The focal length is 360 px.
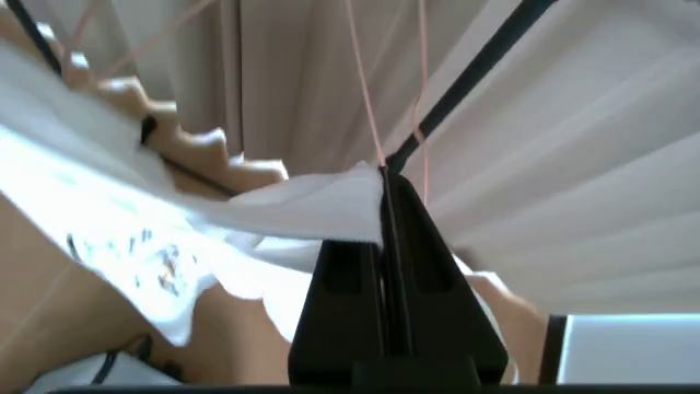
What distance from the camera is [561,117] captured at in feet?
2.056

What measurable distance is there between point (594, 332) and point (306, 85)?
1.307 meters

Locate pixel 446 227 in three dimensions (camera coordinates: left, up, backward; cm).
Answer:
(-32.7, -9.9, -117.3)

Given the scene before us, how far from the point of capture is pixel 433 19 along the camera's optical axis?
1.898 feet

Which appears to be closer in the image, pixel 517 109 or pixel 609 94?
pixel 609 94

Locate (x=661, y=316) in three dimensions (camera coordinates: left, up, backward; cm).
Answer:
(-95.6, -36.5, -106.8)

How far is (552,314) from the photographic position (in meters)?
1.432

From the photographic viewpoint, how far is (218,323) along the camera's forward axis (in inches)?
45.30

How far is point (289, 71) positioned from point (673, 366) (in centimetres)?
132.2

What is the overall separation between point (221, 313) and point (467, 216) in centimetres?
84.7

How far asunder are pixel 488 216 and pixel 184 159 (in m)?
1.067

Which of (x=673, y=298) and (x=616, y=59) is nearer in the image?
(x=616, y=59)

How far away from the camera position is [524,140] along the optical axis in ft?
2.326

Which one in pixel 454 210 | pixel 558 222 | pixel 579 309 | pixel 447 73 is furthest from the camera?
pixel 579 309

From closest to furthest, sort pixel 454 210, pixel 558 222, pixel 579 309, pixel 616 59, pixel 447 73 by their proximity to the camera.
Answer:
pixel 616 59 → pixel 447 73 → pixel 558 222 → pixel 454 210 → pixel 579 309

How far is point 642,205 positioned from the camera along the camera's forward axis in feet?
2.327

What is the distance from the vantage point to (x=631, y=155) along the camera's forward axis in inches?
24.55

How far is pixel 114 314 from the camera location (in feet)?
3.564

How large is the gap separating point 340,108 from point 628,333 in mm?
1175

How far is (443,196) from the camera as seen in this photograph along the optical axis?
3.365 ft

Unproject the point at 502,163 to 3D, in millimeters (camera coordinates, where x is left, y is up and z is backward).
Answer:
(-349, 76, -797)

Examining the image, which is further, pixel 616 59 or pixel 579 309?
pixel 579 309

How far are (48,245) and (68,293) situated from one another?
0.559 feet
